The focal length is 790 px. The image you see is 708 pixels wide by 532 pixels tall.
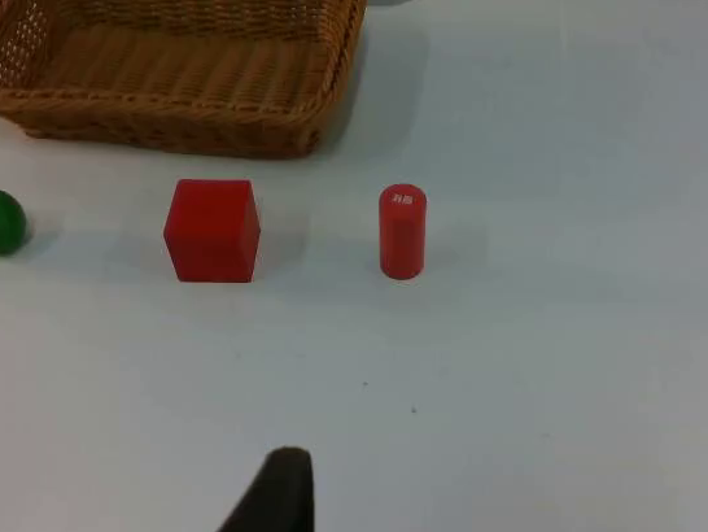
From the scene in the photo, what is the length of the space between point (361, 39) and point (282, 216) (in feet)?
0.740

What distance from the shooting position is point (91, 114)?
56.8 cm

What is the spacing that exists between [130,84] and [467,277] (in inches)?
13.57

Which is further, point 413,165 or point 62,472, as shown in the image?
point 413,165

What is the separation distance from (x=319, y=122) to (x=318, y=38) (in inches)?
6.45

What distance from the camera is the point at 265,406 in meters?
0.455

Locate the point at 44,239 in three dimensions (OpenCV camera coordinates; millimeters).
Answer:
(-216, -18, 555)

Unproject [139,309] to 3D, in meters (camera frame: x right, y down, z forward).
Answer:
(-0.138, 0.028, 0.508)

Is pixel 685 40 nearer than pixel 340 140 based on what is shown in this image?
No

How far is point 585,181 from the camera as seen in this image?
0.570 m

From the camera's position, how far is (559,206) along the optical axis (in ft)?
1.819

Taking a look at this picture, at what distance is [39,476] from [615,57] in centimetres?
53.9

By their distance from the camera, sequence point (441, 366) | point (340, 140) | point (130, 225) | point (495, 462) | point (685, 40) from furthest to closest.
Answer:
point (685, 40) → point (340, 140) → point (130, 225) → point (441, 366) → point (495, 462)

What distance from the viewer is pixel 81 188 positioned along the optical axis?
0.588 m

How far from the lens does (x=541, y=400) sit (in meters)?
0.451

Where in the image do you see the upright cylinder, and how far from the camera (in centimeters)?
(402, 231), 48.0 centimeters

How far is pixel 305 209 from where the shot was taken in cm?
56.3

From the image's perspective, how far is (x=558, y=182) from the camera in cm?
57.2
